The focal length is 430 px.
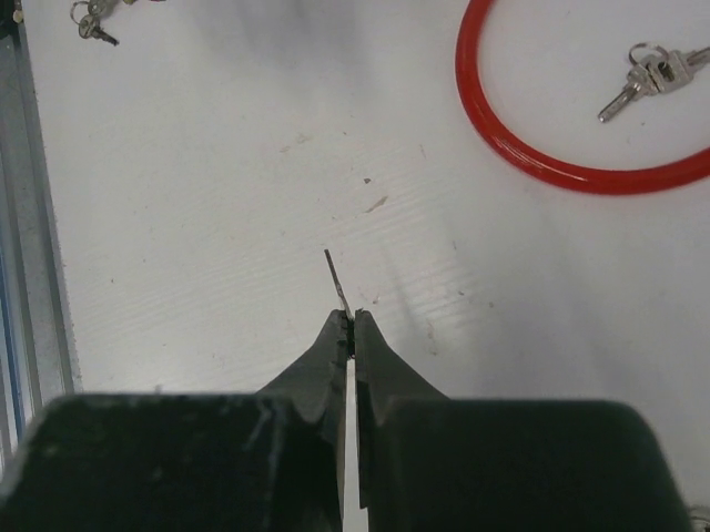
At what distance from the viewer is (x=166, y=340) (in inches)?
11.01

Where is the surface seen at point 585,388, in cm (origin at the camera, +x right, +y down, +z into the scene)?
(11.2, 5.9, 21.0)

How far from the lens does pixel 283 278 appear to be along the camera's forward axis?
26.3cm

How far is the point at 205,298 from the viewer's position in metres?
0.276

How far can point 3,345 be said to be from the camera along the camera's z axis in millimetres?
320

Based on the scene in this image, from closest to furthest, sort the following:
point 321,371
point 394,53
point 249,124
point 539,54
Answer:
point 321,371 → point 539,54 → point 394,53 → point 249,124

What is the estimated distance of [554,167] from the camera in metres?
0.220

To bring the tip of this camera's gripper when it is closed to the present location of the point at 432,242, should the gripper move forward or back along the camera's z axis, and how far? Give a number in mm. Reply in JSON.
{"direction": "forward", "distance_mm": 92}

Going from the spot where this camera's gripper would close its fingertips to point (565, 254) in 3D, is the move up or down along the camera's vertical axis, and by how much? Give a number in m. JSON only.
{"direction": "up", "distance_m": 0.025}

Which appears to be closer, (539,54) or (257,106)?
(539,54)

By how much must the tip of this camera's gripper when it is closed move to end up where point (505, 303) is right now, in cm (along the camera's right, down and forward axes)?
(7.9, 0.0, 7.7)

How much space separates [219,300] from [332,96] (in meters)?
0.148

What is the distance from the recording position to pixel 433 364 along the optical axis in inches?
9.12

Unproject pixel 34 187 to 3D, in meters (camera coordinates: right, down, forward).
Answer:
(-0.254, -0.064, 0.337)

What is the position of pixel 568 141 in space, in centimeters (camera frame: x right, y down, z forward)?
(11.3, -6.8, 22.9)

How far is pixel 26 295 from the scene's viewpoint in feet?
1.061

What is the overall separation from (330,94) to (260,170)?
0.215 ft

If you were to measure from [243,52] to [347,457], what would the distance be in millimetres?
290

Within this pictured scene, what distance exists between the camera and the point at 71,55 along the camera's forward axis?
0.345 metres

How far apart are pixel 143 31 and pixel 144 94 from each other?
54mm

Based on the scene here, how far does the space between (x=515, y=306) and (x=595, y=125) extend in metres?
0.105

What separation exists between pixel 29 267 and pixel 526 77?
0.372m

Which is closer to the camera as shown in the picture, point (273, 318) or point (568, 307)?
point (568, 307)

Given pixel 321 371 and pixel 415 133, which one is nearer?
pixel 321 371

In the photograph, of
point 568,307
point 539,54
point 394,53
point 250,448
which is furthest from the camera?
point 394,53

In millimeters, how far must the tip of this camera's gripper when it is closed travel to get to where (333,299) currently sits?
104

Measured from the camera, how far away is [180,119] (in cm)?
30.4
